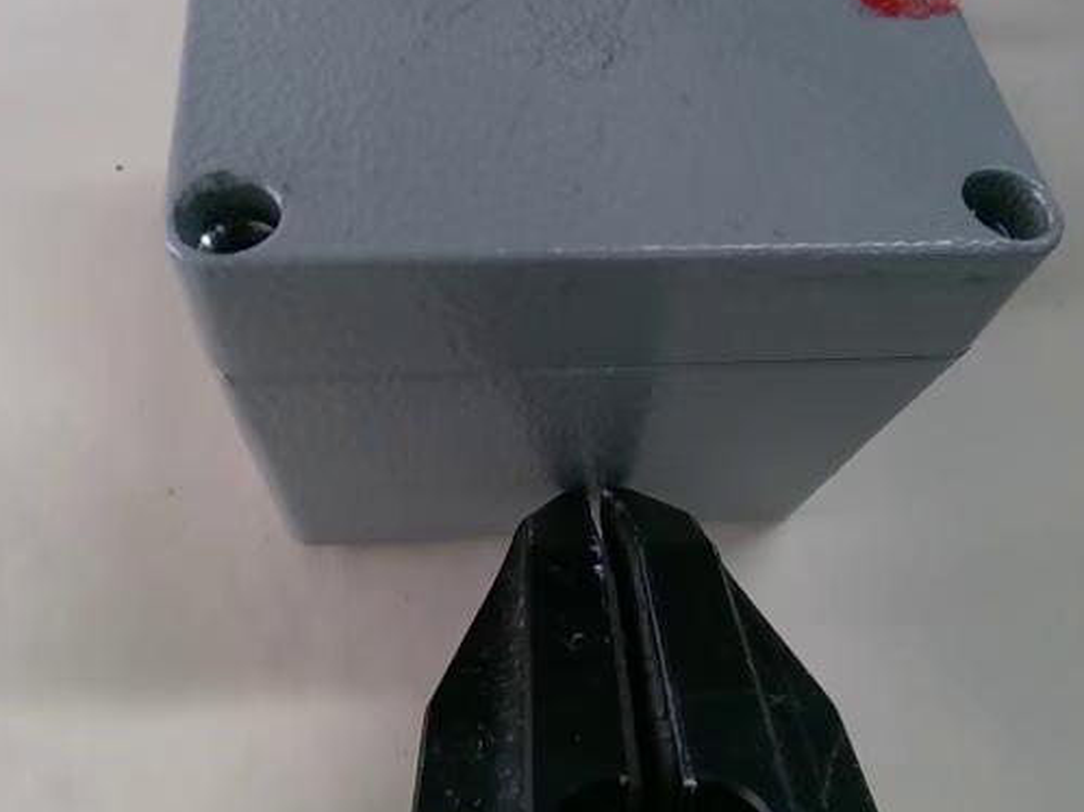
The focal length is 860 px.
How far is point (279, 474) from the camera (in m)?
0.088
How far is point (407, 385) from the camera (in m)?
0.076
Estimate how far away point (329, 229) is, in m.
0.062
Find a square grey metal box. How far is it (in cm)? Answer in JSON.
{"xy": [544, 211], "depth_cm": 6.4}
